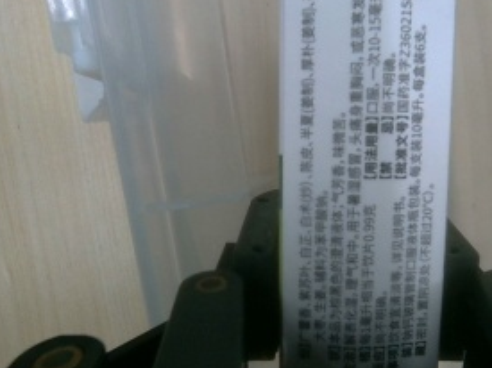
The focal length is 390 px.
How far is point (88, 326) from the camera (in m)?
0.192
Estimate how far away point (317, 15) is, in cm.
6.5
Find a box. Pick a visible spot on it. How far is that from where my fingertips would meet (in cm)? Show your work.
Where the fingertips would meet: pixel (332, 217), depth ≈ 11.2 cm
Box: pixel (362, 142), depth ≈ 6.9 cm
Ahead = object depth - fingertip depth = 6.9 - 11.2 = -4.3 cm
Right of the fingertips ≈ 0.2 cm
Down from the fingertips ≈ -1.6 cm
Total distance = √(ahead² + right² + down²) = √((-4.3)² + 0.2² + (-1.6)²) = 4.6 cm
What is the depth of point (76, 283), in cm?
18.9
